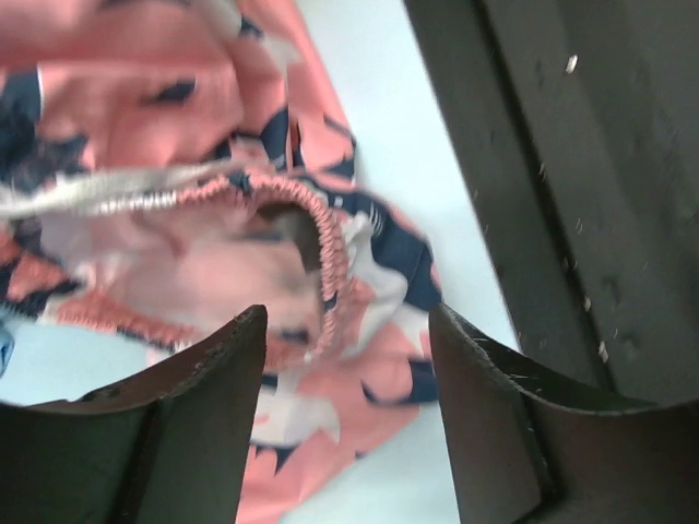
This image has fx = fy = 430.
[request] camera to the point at x=366, y=49 distance pls
A. 50.4 cm
B. 27.1 cm
[reply] B
[request] Which one is more distant from the lens: the point at x=322, y=401 or the point at x=660, y=329?
A. the point at x=322, y=401
B. the point at x=660, y=329
[reply] A
[request] Which of the two, the point at x=398, y=348 or the point at x=452, y=408, is further from the camera?
A. the point at x=398, y=348
B. the point at x=452, y=408
[reply] A
[request] please estimate depth for the point at x=518, y=225
A. 24.9 cm
B. 5.7 cm
C. 52.0 cm
D. 11.9 cm
[reply] A
[request] Find the distance between the point at x=402, y=112 and the camera.
A. 5.8 cm
B. 26.5 cm
C. 16.0 cm
D. 9.6 cm
[reply] B
